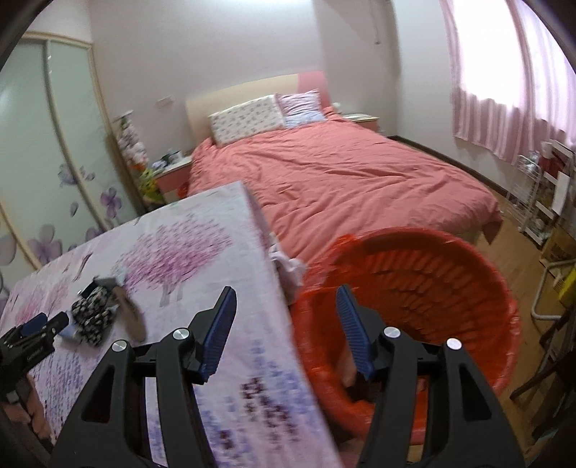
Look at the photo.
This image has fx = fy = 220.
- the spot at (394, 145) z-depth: 125.7 centimetres
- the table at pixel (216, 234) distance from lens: 34.0 centimetres
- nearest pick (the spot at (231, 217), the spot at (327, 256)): the spot at (327, 256)
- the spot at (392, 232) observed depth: 28.3 centimetres
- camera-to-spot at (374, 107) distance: 233.0 centimetres
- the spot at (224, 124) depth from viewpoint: 177.3 centimetres
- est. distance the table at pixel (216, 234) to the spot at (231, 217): 4.5 centimetres
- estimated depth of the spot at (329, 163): 114.4 centimetres
